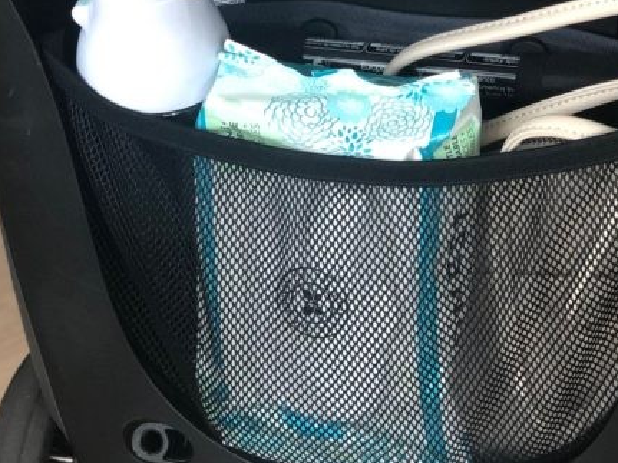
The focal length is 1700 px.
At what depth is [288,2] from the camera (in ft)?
2.71

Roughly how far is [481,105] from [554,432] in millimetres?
159

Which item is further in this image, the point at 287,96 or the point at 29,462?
the point at 29,462

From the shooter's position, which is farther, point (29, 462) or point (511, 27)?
point (29, 462)

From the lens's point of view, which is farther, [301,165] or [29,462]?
[29,462]

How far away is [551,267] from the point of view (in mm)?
742

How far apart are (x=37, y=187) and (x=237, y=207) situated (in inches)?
4.1

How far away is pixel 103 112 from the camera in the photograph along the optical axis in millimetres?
741

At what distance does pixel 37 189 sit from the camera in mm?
801

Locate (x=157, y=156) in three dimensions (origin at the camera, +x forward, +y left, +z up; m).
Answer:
(0.77, 0.07, 0.03)

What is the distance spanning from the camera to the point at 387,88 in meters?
0.74

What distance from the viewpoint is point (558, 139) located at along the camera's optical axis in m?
0.76

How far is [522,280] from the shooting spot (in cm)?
75

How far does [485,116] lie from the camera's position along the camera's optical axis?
2.60 ft

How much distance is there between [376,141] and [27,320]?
236mm

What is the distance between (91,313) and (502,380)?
8.0 inches

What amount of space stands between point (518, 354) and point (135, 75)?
213mm

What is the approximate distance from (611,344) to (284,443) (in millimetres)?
170

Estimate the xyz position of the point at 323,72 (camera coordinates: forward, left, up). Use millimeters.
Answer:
(761, -6, 71)

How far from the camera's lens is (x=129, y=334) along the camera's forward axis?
84 cm

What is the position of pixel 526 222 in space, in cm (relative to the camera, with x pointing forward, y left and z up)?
(73, -9, 0)
